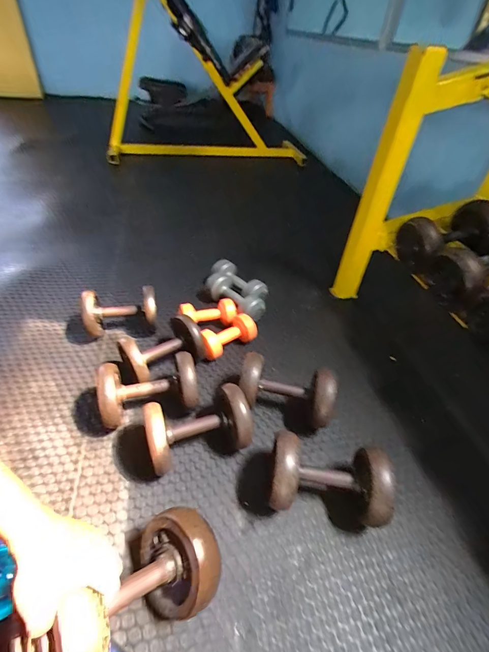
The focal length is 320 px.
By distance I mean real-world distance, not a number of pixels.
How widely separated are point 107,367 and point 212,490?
347 millimetres

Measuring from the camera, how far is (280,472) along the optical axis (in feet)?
1.86

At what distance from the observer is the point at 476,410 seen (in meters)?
0.74

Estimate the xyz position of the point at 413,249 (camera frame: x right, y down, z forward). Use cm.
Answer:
(47.2, -21.3, 88.7)

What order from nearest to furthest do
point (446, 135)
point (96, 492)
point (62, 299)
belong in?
point (96, 492) → point (62, 299) → point (446, 135)

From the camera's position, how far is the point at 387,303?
3.361ft

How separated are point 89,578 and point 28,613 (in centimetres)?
5.6

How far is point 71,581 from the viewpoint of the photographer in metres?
0.34

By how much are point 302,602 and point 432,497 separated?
370 millimetres

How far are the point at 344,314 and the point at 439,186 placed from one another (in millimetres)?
849

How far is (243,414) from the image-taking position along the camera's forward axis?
68.1 cm

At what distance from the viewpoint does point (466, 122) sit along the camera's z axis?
1182mm

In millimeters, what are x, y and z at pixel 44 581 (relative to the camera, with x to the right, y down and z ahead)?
(-204, 261, 323)

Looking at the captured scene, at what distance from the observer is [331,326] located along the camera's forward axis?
1093mm

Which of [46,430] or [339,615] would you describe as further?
[46,430]

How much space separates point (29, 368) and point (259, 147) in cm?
207.1

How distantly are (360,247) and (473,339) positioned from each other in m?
0.45

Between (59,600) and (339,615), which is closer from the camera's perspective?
(59,600)

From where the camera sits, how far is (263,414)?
79.2 centimetres

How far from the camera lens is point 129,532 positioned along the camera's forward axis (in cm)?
59.2

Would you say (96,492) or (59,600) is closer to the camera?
(59,600)

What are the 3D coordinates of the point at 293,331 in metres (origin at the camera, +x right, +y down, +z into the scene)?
(0.170, 0.020, 1.108)

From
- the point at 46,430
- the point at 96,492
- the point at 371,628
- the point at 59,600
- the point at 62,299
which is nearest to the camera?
the point at 59,600
